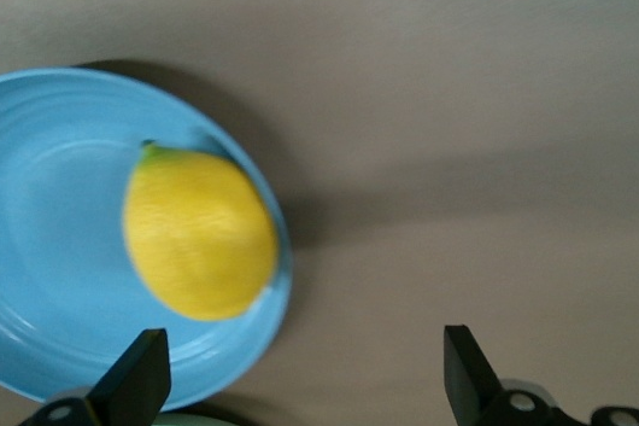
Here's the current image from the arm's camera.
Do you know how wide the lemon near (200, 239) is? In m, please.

Close to 0.070 m.

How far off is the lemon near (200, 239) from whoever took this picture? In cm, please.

Close to 20.4 cm.

